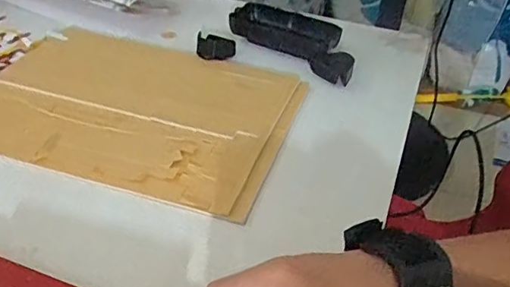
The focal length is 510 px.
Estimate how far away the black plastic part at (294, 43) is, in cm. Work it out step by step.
Edge pixels: (231, 12), (352, 73)
Actual size ≈ 13.8 cm
Size in pixels = √((352 − 231)² + (73 − 12)²) = 136 px
Depth = focal length × actual size ÷ size in pixels = 510 × 13.8 ÷ 136 = 51.8 cm
